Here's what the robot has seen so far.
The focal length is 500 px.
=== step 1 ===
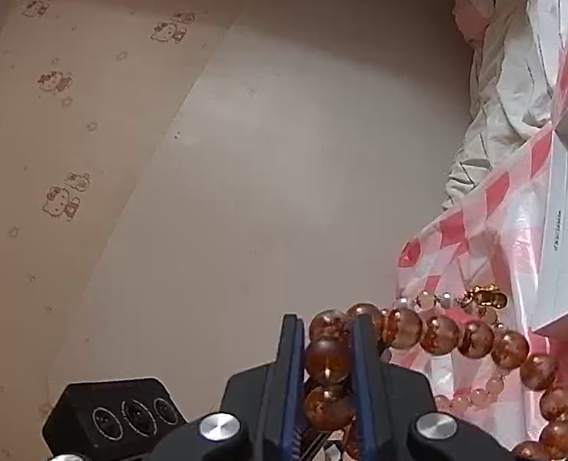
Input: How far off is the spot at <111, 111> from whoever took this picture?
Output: 1.138m
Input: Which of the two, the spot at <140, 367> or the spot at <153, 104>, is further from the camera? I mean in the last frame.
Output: the spot at <153, 104>
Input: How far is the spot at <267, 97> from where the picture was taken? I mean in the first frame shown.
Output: 1.114m
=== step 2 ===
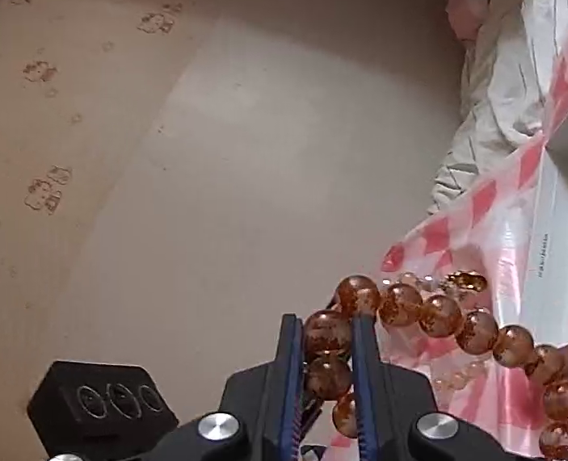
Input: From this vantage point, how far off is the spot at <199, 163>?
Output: 1.031m
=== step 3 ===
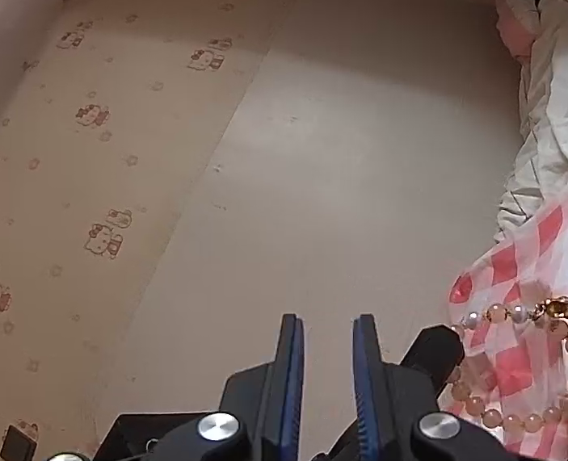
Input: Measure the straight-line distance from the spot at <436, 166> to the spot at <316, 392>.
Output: 0.516m
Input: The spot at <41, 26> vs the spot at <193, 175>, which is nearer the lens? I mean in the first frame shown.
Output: the spot at <193, 175>
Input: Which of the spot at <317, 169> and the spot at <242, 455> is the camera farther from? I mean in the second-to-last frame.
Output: the spot at <317, 169>
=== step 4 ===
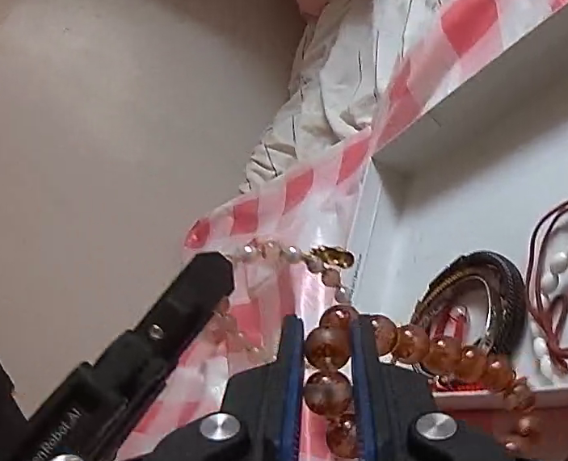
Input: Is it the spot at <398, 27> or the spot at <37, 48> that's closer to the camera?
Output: the spot at <398, 27>
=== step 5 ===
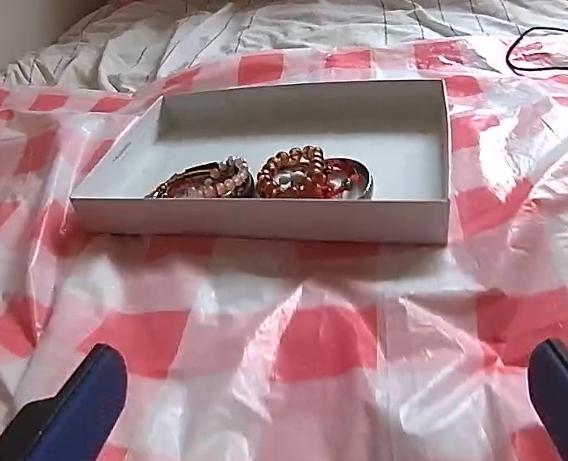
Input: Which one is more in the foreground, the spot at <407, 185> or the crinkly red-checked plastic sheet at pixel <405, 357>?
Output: the crinkly red-checked plastic sheet at pixel <405, 357>
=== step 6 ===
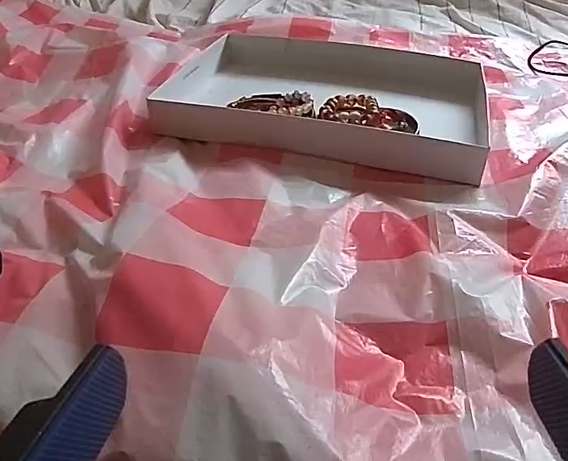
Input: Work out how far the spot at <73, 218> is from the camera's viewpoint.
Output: 0.302m
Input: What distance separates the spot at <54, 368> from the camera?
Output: 0.210m
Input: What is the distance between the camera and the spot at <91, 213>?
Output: 0.327m
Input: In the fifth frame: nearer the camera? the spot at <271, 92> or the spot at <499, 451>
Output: the spot at <499, 451>
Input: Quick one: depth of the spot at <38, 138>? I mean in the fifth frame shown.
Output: 0.497m
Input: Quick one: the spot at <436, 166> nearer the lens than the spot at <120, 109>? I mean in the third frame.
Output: yes
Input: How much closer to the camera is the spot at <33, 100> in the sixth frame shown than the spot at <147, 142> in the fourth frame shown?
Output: 0.433m
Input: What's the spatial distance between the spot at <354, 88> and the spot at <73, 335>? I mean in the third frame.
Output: 0.837m
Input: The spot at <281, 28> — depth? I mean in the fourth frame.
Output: 1.099m
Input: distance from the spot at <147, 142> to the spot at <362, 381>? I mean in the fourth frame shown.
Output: 0.896m
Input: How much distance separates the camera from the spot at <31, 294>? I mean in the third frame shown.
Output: 1.054m
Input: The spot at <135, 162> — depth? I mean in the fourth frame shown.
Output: 0.908m
